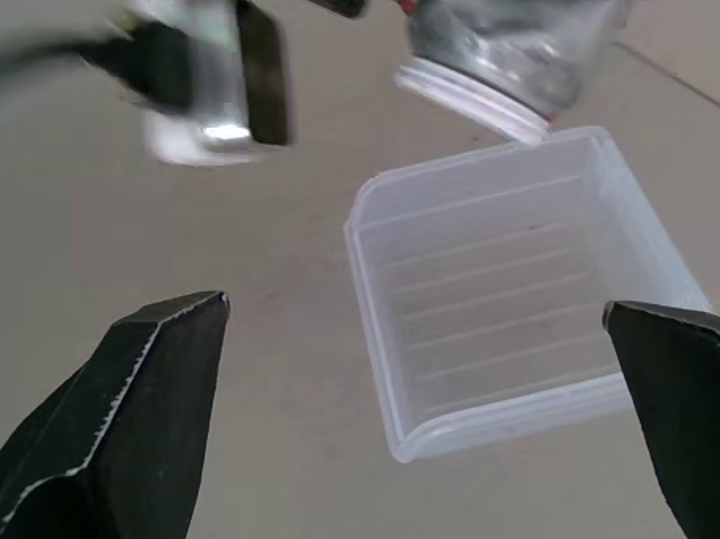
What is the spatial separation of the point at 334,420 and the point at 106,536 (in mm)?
170

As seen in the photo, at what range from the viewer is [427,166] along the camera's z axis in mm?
240

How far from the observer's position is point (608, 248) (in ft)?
0.80

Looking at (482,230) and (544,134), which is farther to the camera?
(482,230)

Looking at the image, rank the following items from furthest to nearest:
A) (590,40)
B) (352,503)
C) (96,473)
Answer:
(352,503), (590,40), (96,473)

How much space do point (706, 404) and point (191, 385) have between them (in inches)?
2.62

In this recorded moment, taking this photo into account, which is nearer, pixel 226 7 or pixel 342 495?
pixel 226 7

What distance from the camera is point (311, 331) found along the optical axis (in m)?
0.25

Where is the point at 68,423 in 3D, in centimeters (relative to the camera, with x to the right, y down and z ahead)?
(-3.0, 1.6, 6.3)

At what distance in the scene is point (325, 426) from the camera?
0.23 m

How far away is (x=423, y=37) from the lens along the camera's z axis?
0.496 ft

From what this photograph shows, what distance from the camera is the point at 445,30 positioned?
0.14 meters

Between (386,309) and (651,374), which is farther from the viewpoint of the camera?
(386,309)

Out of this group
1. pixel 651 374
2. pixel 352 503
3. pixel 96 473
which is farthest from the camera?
pixel 352 503

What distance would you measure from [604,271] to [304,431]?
13.0 cm

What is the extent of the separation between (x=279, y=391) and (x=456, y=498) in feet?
0.25

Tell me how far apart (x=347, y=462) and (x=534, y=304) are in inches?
3.65

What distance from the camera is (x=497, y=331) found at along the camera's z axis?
0.777 ft

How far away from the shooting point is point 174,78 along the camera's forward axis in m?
0.15

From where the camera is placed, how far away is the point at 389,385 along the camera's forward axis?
225mm

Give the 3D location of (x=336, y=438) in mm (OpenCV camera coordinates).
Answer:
(-8, 61, 226)

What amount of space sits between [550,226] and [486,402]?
81 millimetres

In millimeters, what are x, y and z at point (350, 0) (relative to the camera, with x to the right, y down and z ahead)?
(-2, -73, 166)
